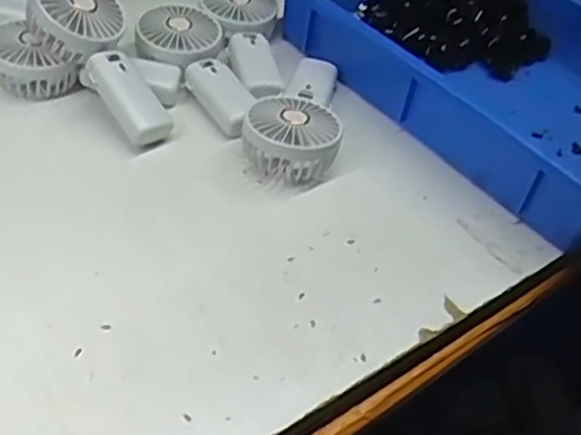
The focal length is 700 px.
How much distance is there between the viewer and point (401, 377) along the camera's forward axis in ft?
1.739

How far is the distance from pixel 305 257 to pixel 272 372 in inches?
4.63

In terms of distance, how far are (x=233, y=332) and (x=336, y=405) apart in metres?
0.092

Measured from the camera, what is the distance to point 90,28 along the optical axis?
66.6cm

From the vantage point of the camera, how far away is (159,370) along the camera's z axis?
48.2 cm

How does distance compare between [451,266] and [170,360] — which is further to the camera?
[451,266]

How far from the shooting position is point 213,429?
0.458 metres

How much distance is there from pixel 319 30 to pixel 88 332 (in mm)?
431

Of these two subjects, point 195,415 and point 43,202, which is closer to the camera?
point 195,415

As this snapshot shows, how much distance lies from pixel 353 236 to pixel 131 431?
0.845ft

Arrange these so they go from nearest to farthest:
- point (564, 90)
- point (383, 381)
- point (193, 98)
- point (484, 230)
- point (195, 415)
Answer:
point (195, 415), point (383, 381), point (484, 230), point (193, 98), point (564, 90)

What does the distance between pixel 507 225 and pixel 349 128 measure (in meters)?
0.176

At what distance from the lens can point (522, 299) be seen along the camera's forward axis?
612 mm

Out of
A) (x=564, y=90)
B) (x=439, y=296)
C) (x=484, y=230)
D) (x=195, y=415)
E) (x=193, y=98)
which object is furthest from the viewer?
(x=564, y=90)

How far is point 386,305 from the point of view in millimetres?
554

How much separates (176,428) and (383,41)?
43.4 cm

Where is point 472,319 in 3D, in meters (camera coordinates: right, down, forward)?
(0.146, 0.082, 0.572)

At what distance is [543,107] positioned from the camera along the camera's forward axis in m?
0.780

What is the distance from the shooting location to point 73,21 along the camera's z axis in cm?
66.1

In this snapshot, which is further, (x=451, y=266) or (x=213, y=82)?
(x=213, y=82)

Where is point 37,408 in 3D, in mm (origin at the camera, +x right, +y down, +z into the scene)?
(-164, 124, 446)

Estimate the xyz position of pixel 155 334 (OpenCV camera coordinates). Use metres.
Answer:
(-0.098, 0.085, 0.503)

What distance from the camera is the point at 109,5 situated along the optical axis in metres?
0.684
